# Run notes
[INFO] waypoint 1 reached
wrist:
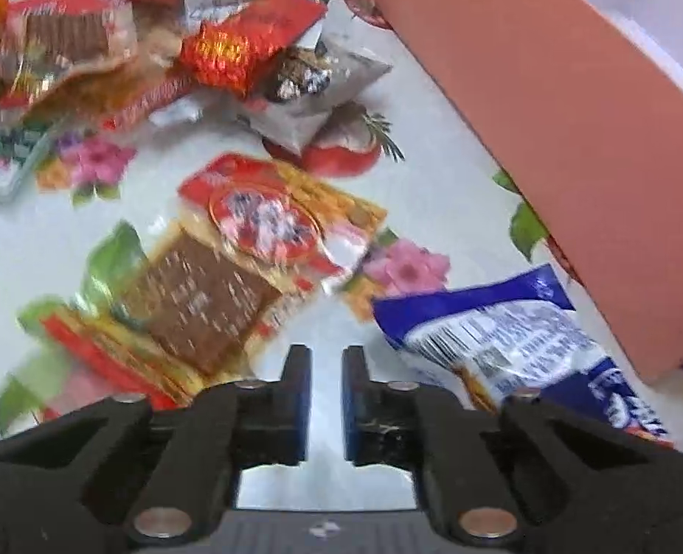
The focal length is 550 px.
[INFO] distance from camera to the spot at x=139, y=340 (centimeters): 21.4
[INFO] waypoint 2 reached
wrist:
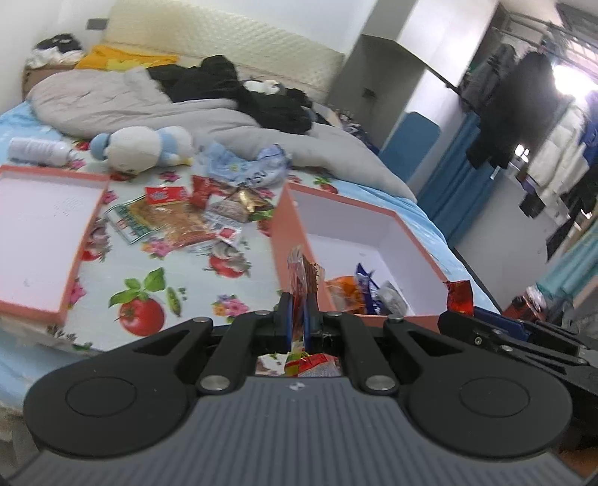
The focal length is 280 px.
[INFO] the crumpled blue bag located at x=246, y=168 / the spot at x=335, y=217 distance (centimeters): 26.4
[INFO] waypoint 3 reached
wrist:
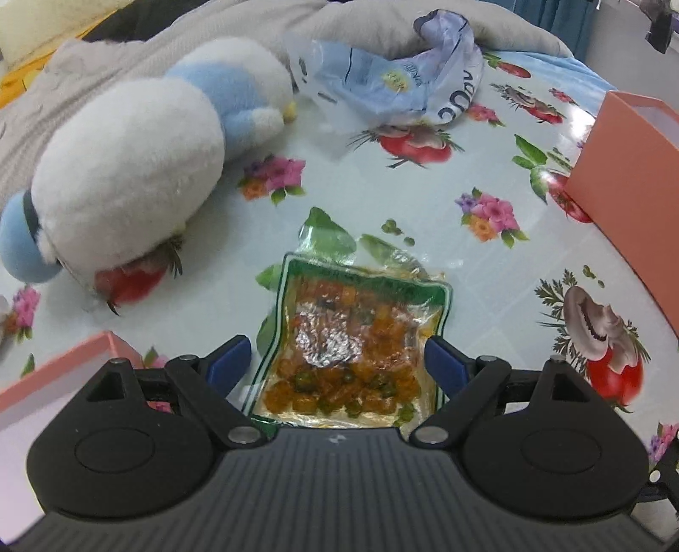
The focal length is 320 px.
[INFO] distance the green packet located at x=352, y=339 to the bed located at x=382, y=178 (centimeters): 13.4
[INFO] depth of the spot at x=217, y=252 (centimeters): 19.8
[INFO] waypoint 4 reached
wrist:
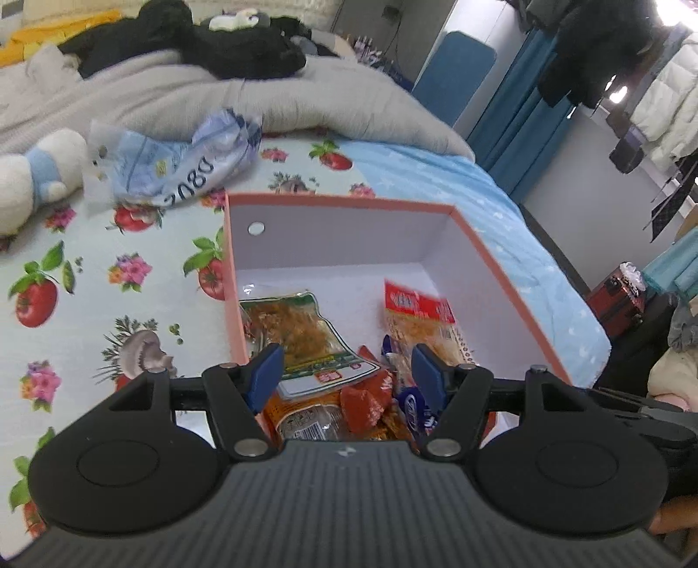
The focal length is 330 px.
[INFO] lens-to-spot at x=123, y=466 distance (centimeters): 4.4
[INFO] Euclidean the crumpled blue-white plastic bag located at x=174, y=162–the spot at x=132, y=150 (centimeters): 8.1
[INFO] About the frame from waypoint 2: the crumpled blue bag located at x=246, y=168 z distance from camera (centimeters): 70.7
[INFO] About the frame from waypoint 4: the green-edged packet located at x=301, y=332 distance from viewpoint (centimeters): 32.4
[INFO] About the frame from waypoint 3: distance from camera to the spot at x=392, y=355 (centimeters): 15.5
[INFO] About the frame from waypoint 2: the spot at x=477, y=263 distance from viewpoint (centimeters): 213.0
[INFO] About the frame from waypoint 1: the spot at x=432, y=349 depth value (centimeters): 20.1
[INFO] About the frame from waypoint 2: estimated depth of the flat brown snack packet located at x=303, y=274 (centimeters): 14.5
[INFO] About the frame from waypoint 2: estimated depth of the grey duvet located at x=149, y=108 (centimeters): 72.0
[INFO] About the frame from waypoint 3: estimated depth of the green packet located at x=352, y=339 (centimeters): 15.8
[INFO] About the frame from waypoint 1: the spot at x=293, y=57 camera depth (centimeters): 29.3
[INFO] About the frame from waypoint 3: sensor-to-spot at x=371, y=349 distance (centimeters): 15.6
